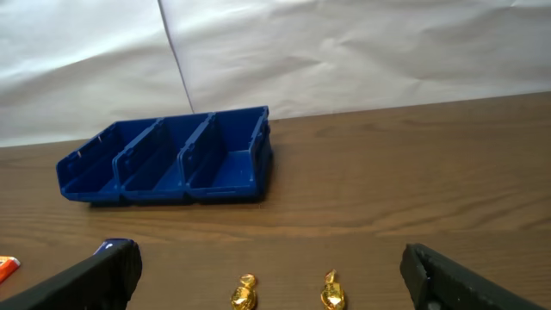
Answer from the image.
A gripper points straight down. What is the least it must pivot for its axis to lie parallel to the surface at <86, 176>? about 6 degrees
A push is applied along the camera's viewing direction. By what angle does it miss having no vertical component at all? about 30 degrees
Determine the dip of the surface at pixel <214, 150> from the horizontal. about 89 degrees
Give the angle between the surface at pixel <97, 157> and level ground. about 87 degrees
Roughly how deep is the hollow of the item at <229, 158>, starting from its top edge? about 0.078 m
